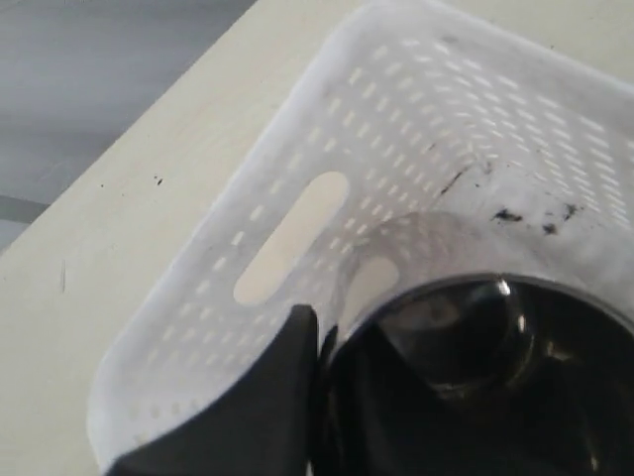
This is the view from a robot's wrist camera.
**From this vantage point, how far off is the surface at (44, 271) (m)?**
about 0.353 m

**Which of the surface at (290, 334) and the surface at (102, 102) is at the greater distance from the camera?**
the surface at (102, 102)

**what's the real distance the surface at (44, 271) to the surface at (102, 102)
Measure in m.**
about 0.248 m

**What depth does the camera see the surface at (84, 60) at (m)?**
about 0.569 m

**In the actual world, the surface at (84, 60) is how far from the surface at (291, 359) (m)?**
about 0.586 m

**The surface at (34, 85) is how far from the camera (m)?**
about 0.620 m

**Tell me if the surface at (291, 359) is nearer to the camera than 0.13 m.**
yes

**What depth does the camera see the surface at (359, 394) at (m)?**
about 0.077 m

